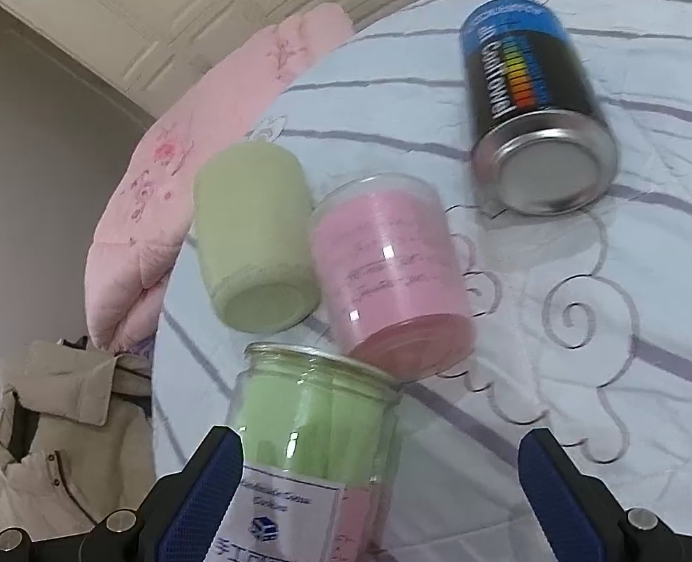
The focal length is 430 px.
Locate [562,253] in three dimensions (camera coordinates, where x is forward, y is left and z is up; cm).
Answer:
(16.7, -9.2, 1.3)

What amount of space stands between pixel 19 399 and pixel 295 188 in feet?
2.445

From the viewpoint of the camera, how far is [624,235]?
15.2cm

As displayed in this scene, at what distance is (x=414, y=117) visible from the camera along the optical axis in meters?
0.273

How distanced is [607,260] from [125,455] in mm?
851

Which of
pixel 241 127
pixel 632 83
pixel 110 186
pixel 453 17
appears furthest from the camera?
pixel 110 186

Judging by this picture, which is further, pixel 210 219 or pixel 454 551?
pixel 210 219

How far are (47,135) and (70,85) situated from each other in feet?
1.972

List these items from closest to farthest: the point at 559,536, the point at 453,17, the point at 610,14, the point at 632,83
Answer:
1. the point at 559,536
2. the point at 632,83
3. the point at 610,14
4. the point at 453,17

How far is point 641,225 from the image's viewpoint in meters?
0.148

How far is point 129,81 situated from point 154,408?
6.796ft

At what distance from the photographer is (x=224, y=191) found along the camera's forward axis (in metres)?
0.243

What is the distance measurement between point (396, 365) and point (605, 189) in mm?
118

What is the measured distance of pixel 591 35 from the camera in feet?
0.690

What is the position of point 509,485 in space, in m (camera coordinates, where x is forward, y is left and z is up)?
(0.137, -0.059, -0.075)

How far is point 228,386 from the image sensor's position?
0.261 meters

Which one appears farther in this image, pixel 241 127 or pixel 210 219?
pixel 241 127

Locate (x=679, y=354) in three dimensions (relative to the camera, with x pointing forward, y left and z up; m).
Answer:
(0.118, -0.118, -0.023)

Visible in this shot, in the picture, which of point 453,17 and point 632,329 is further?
point 453,17

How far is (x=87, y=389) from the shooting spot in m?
0.707

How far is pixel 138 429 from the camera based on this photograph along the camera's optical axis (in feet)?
2.490

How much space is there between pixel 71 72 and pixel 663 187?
3.887 m

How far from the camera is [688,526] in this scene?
0.289 feet
